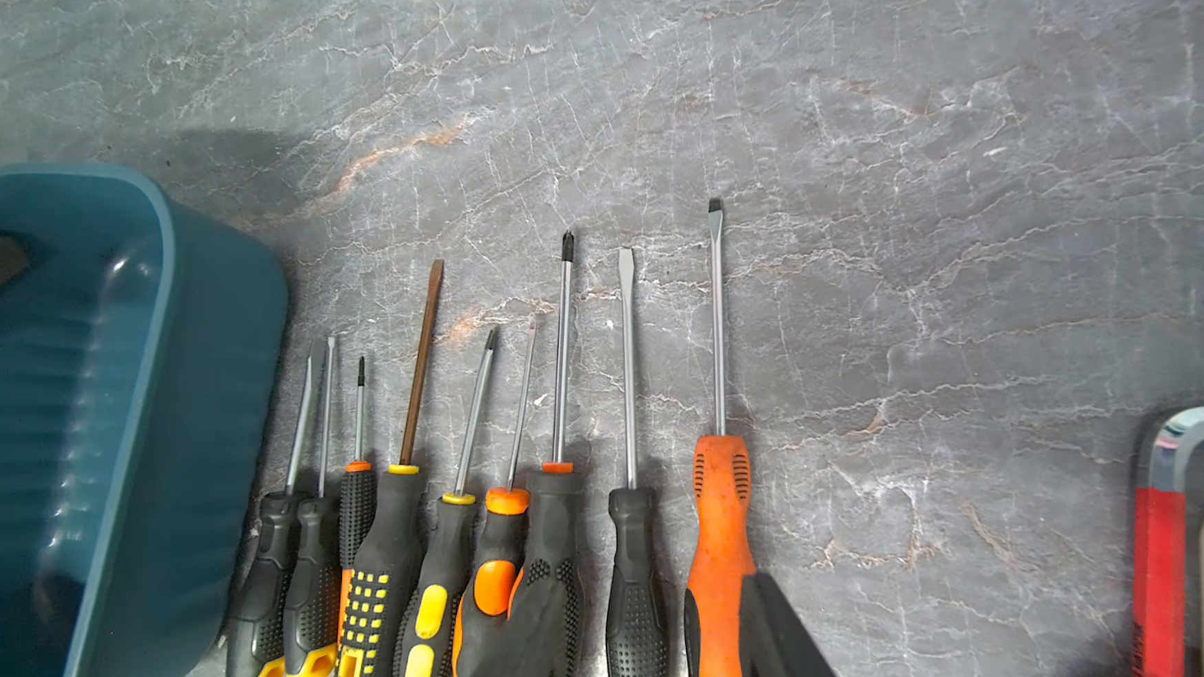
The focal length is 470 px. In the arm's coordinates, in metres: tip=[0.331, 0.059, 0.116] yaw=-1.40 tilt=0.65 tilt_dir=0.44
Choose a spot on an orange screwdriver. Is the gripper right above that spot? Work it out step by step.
Orange screwdriver: pixel (719, 523)
Where the gripper would land: (697, 529)
Error right in the image ≈ 0.010 m
Error up in the image ≈ 0.003 m
Image right, in the arm's axes = (cos(yaw), sin(yaw)) = (cos(-1.40), sin(-1.40)) = (0.170, -0.985)
Image up, in the arm's axes = (-sin(yaw), cos(yaw)) = (0.985, 0.170)
Move = error right × image right + error up × image up = 0.010 × (0.170, -0.985) + 0.003 × (0.985, 0.170) = (0.005, -0.009) m
Goal = tip + move = (0.331, 0.059) + (0.005, -0.009) = (0.336, 0.050) m
Length of the move = √(0.005² + (-0.009)²) = 0.010 m
Lined up (within 0.02 m)? 0.010 < 0.02, so yes
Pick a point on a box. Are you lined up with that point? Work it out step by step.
Box: pixel (138, 417)
Where the gripper would land: (697, 529)
Error right in the image ≈ -0.222 m
Error up in the image ≈ 0.039 m
Image right, in the arm's axes = (cos(yaw), sin(yaw)) = (cos(-1.40), sin(-1.40)) = (0.170, -0.985)
Image up, in the arm's axes = (-sin(yaw), cos(yaw)) = (0.985, 0.170)
Move = error right × image right + error up × image up = -0.222 × (0.170, -0.985) + 0.039 × (0.985, 0.170) = (0.001, 0.225) m
Goal = tip + move = (0.331, 0.059) + (0.001, 0.225) = (0.332, 0.284) m
Length of the move = √(0.001² + 0.225²) = 0.225 m
Lined up (within 0.02 m)? 0.225 ≥ 0.02, so no
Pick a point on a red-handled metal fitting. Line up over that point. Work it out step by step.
Red-handled metal fitting: pixel (1157, 573)
Where the gripper would land: (697, 529)
Error right in the image ≈ 0.154 m
Error up in the image ≈ -0.008 m
Image right, in the arm's axes = (cos(yaw), sin(yaw)) = (cos(-1.40), sin(-1.40)) = (0.170, -0.985)
Image up, in the arm's axes = (-sin(yaw), cos(yaw)) = (0.985, 0.170)
Move = error right × image right + error up × image up = 0.154 × (0.170, -0.985) + (-0.008) × (0.985, 0.170) = (0.018, -0.153) m
Goal = tip + move = (0.331, 0.059) + (0.018, -0.153) = (0.349, -0.094) m
Length of the move = √(0.018² + (-0.153)²) = 0.154 m
Lined up already (within 0.02 m)? 0.154 ≥ 0.02, so no
